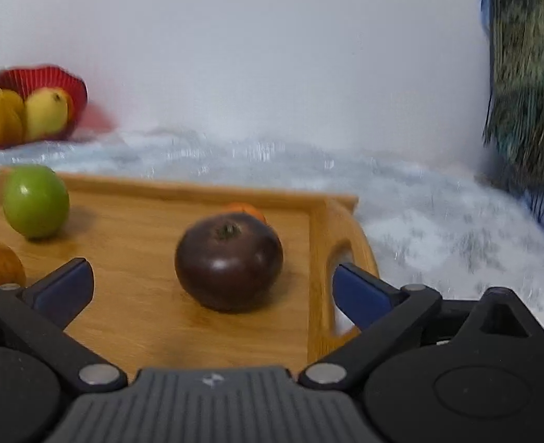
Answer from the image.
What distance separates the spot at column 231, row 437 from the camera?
That's 1.9 in.
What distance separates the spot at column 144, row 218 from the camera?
That's 12.9 in.
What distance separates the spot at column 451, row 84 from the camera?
That's 24.0 in.
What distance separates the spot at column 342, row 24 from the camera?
That's 22.8 in.
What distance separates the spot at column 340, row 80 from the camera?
That's 24.5 in.
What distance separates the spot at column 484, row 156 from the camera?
That's 26.1 in.
